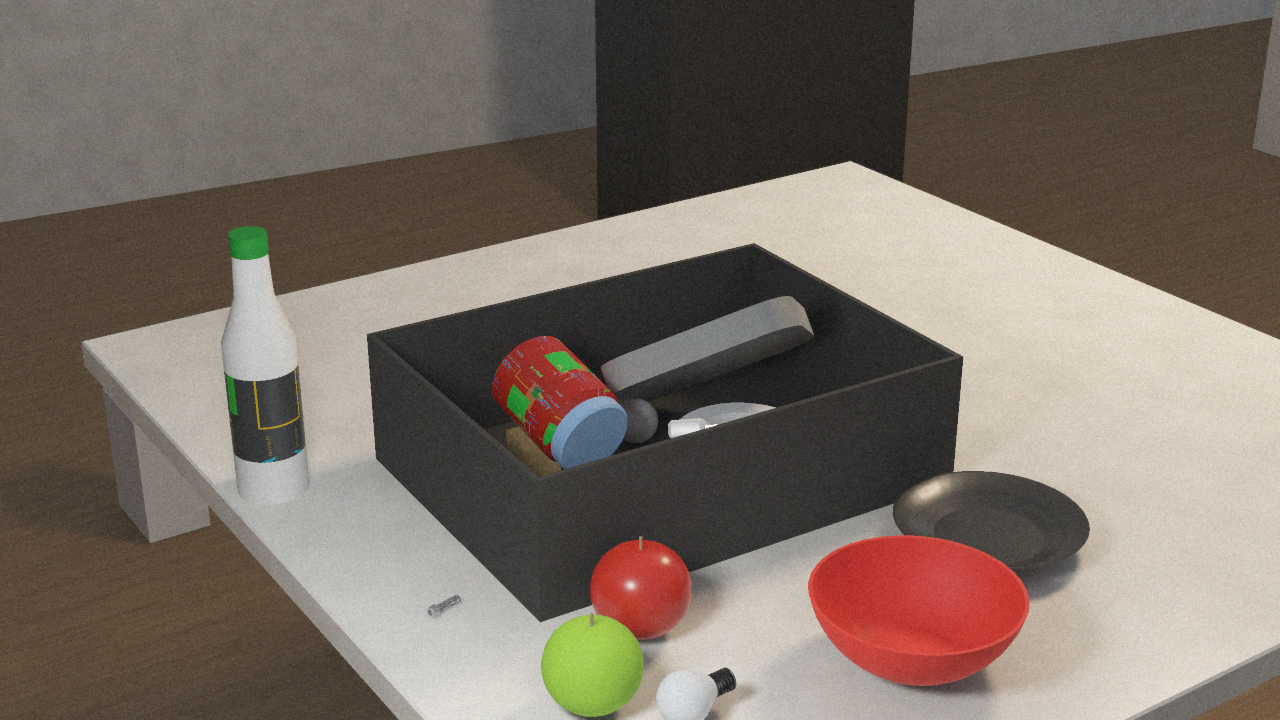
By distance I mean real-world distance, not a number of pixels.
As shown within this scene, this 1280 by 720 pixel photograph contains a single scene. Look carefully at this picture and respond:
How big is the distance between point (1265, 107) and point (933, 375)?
3.277 m

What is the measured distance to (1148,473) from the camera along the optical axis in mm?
1509

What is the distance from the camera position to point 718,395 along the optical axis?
1.640 m

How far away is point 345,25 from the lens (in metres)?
4.176

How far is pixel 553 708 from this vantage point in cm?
120.8

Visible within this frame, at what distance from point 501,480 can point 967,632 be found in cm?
36.0

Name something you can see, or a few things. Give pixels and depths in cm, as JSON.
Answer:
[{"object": "jar", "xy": [559, 402], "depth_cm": 142.0}, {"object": "tray", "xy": [709, 350], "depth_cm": 145.7}]

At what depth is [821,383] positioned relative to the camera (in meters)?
1.620

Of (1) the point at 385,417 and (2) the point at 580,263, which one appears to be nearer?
(1) the point at 385,417

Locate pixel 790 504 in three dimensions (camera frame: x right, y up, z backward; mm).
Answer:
(120, -115, -1398)

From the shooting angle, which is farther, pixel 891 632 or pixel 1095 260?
pixel 1095 260

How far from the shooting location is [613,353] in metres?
1.625

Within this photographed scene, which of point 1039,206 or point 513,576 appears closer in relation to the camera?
point 513,576

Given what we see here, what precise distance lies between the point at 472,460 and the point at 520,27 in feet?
10.457

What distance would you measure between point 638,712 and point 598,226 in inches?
36.81

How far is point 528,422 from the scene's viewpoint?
1439 millimetres

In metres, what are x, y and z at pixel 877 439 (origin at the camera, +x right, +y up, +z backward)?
(0.193, -0.065, -1.423)

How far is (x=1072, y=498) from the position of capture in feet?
4.823
